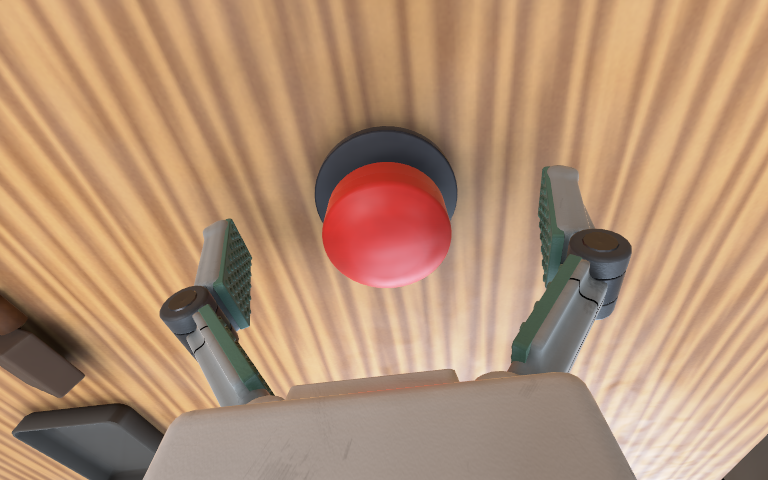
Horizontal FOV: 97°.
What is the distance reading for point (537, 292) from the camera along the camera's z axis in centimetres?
21.5

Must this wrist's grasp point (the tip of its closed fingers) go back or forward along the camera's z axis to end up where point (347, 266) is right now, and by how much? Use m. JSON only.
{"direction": "back", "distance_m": 0.021}

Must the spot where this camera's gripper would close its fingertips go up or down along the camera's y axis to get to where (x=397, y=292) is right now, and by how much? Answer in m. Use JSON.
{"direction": "down", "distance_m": 0.045}

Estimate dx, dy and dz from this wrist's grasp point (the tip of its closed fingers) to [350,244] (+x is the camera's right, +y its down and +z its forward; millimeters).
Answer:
(-13, 13, -29)

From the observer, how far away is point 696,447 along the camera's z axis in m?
0.345

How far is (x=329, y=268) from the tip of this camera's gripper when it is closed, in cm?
6.2

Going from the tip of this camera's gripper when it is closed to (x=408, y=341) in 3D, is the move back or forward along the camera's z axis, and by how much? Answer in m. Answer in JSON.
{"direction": "forward", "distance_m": 0.085}

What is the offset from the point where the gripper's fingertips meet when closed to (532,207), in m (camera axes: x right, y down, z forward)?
(0.078, -0.006, 0.021)

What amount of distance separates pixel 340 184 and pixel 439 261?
0.051 metres

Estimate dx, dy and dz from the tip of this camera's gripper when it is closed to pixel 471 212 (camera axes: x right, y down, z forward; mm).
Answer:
(46, -3, 22)

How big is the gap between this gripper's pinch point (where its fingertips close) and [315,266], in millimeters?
66

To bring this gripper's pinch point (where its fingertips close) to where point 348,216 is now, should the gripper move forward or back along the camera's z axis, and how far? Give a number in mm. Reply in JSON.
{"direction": "back", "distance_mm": 34}

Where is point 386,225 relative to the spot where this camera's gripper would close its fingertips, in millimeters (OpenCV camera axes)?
(1, 6, -34)

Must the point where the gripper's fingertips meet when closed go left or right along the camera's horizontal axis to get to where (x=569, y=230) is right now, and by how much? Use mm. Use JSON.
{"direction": "right", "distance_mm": 58}

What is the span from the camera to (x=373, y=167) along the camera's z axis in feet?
0.432

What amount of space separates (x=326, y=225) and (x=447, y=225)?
0.046m

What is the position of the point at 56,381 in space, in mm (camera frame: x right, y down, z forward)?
(-216, 94, 224)

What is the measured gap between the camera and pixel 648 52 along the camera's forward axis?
0.137 meters

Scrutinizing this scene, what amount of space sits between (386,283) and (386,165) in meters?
0.049

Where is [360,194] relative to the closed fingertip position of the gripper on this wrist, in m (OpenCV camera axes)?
(-0.009, -0.005, -0.037)
